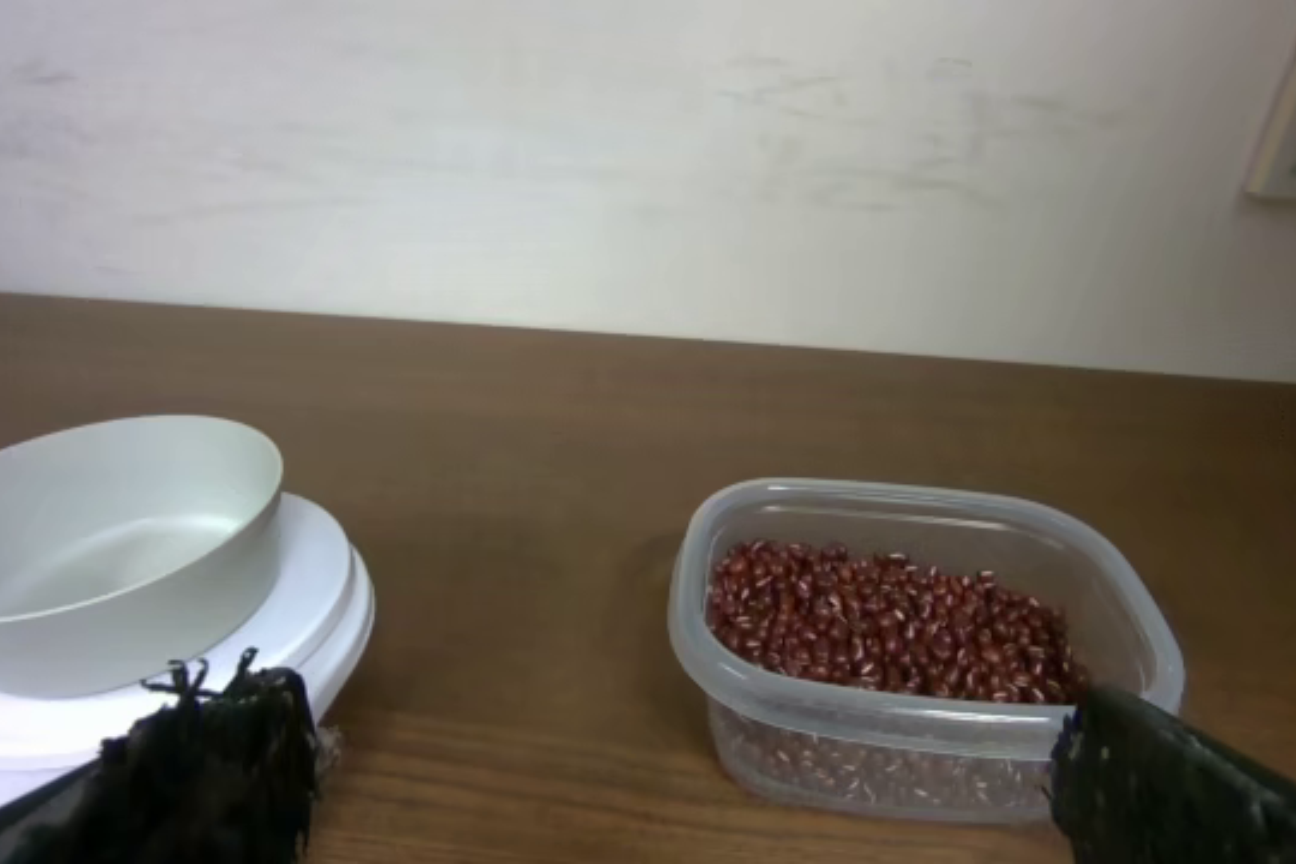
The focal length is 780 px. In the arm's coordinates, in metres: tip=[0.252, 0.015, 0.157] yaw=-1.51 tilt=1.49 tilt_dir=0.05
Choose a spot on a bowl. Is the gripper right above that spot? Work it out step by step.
Bowl: at (104, 524)
Spot straight below the gripper: below the image
Error right in the image ≈ -0.238 m
Error up in the image ≈ 0.189 m
Image right, in the arm's axes = (cos(yaw), sin(yaw)) = (cos(-1.51), sin(-1.51)) = (0.061, -0.998)
Image up, in the arm's axes = (-sin(yaw), cos(yaw)) = (0.998, 0.061)
Move = error right × image right + error up × image up = -0.238 × (0.061, -0.998) + 0.189 × (0.998, 0.061) = (0.174, 0.249) m
Target = tip + move = (0.252, 0.015) + (0.174, 0.249) = (0.426, 0.264) m
Distance to move = √(0.174² + 0.249²) = 0.304 m
Lined up (within 0.02 m)? 0.304 ≥ 0.02, so no
